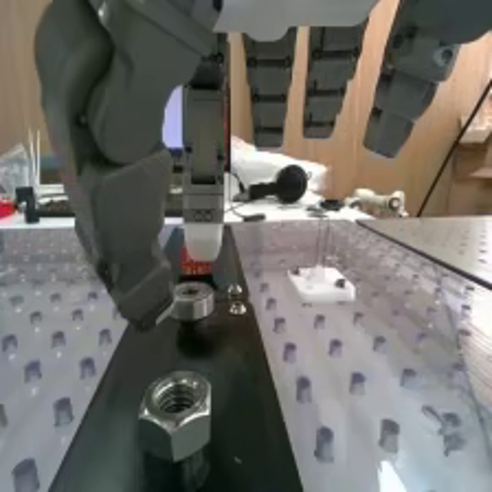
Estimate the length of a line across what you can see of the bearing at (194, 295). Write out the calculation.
True size ≈ 1.7 cm
Endpoints: (194, 282), (194, 319)
Apparent size = 319 − 282 = 37 px
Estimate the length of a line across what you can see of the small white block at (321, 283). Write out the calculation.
True size ≈ 4.0 cm
Endpoints: (291, 283), (350, 283)
Apparent size = 350 − 291 = 59 px
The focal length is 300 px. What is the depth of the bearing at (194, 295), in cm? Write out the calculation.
Depth = focal length × true size ÷ apparent size = 300 × 1.7 ÷ 37 = 13.8 cm
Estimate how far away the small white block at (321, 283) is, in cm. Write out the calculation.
Depth = focal length × true size ÷ apparent size = 300 × 4.0 ÷ 59 = 20.3 cm
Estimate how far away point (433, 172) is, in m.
2.852
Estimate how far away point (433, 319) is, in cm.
17.8
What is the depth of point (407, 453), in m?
0.099
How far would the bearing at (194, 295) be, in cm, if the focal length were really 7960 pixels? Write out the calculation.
Depth = focal length × true size ÷ apparent size = 7960 × 1.7 ÷ 37 = 365.7 cm
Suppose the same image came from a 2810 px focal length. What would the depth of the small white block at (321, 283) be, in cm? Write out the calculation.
Depth = focal length × true size ÷ apparent size = 2810 × 4.0 ÷ 59 = 190.5 cm
